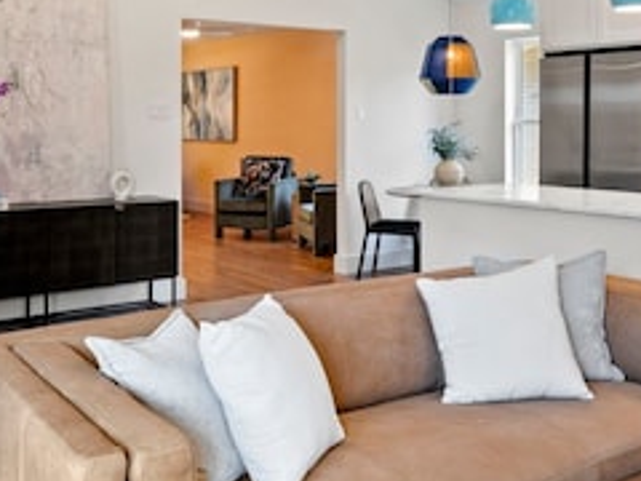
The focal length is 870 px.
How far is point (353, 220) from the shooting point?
7527 millimetres

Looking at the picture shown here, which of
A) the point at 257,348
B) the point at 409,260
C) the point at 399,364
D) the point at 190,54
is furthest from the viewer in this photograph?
the point at 190,54

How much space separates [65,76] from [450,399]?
12.7 feet

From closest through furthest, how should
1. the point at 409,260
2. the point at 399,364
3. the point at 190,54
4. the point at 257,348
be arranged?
the point at 257,348 < the point at 399,364 < the point at 409,260 < the point at 190,54

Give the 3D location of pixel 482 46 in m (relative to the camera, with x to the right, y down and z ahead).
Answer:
(1.51, -1.82, 7.93)

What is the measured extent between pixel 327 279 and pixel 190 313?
4.72 metres

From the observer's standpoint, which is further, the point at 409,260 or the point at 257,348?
the point at 409,260

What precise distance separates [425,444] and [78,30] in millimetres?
4204

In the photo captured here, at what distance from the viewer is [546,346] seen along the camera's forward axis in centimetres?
283

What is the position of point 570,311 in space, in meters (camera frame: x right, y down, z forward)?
(0.85, 0.23, 3.00)

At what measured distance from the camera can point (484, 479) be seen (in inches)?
89.8

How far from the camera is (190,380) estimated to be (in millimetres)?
2179

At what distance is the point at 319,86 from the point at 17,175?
14.7 feet

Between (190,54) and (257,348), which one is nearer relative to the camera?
(257,348)

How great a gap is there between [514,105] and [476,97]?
36 cm

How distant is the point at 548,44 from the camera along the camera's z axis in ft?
21.3

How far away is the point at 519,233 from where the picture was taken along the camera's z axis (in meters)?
4.38

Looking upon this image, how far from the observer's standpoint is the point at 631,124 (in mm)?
5998

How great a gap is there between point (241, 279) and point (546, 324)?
4.51 meters

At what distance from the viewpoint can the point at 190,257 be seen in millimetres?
8191

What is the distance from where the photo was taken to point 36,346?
2.32m

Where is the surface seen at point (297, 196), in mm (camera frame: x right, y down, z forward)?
(-231, -475, 8861)
